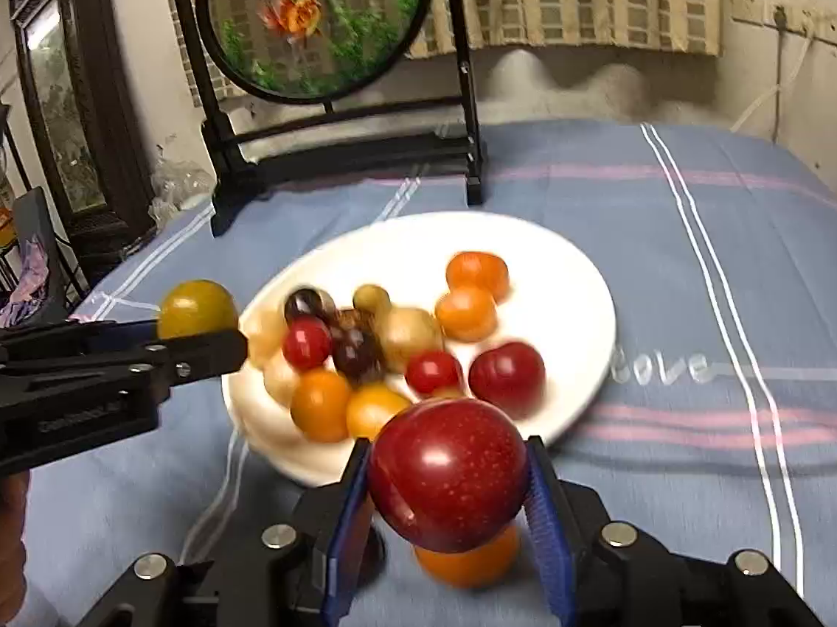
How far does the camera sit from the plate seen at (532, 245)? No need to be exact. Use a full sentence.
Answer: The z-distance from the camera to the plate seen at (532, 245) is 13 inches.
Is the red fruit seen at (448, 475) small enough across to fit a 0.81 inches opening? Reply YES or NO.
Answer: NO
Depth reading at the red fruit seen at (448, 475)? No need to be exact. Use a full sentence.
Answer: From the look of it, the red fruit seen at (448, 475) is 4 inches from the camera.
